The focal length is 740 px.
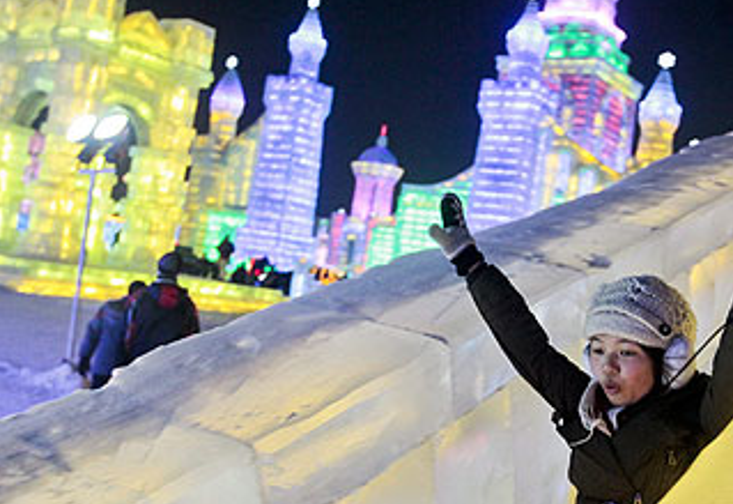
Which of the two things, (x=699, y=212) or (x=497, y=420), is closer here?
(x=497, y=420)

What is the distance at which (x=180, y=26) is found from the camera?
22027 mm

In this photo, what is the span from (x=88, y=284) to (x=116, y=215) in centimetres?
1272

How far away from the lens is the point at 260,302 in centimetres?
1920

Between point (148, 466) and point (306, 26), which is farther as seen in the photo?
point (306, 26)

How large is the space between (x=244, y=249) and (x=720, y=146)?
32815mm

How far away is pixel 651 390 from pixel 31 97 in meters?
22.5

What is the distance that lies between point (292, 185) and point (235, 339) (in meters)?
34.1

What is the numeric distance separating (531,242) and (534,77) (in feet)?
94.2

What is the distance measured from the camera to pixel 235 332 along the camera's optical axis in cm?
236

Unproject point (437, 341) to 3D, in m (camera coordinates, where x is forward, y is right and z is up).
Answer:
(2.19, 0.22, -0.27)

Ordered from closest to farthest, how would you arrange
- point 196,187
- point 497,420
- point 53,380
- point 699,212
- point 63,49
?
point 497,420, point 699,212, point 53,380, point 63,49, point 196,187

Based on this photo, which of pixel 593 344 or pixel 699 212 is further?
pixel 699 212

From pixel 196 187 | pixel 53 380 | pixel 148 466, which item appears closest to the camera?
pixel 148 466

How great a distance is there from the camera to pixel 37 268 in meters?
18.8

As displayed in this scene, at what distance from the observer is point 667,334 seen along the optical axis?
1696 millimetres

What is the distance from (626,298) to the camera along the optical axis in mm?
1733

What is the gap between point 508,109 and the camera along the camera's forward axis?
2934 cm

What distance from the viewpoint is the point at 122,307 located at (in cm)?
554

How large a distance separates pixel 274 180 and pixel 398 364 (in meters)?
34.4

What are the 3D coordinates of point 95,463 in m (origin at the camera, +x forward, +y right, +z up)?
(1.72, -0.60, -0.47)

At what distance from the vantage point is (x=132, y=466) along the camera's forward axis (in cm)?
171

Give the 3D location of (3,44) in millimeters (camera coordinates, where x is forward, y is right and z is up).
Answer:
(21320, -9642, 5532)
